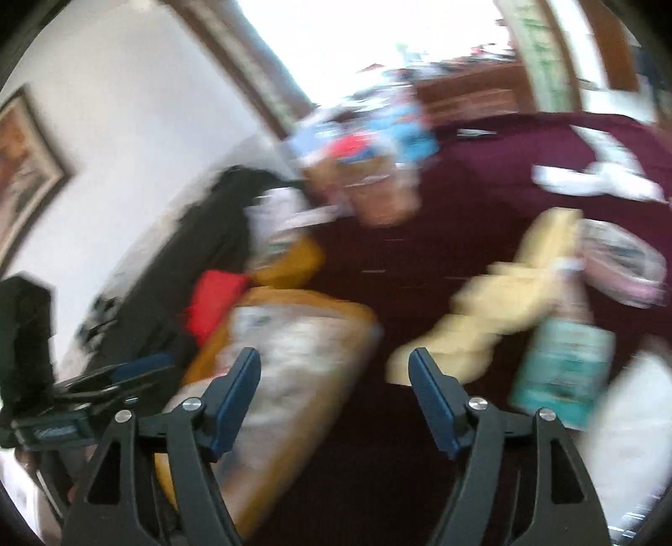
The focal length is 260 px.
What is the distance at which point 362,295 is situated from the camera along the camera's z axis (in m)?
0.310

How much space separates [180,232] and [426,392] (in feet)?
4.585

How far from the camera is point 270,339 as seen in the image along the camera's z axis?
0.827ft

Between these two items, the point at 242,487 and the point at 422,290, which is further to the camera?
the point at 422,290

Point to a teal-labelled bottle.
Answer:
[563, 378]

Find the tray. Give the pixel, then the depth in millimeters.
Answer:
(294, 298), 316 millimeters

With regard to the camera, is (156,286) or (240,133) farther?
(240,133)

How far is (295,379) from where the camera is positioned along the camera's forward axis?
0.666 ft

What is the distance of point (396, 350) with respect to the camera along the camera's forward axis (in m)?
0.235

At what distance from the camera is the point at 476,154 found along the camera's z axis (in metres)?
0.387

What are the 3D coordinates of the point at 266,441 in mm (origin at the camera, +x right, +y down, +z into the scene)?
(-56, 129, 176)

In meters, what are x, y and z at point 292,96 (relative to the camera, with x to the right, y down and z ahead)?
(-0.252, -1.116, 1.242)

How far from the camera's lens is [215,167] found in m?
1.376

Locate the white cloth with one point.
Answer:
[597, 181]

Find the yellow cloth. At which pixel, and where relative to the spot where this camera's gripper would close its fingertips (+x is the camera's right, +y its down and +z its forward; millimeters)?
(504, 303), offset (123, -22, 31)

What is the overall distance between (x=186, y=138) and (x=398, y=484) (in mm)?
1717

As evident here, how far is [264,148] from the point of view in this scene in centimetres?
157.9

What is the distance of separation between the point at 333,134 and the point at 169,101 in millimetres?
1417

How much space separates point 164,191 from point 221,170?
0.402 m

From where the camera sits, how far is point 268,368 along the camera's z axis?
217 millimetres

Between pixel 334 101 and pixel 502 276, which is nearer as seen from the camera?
pixel 502 276
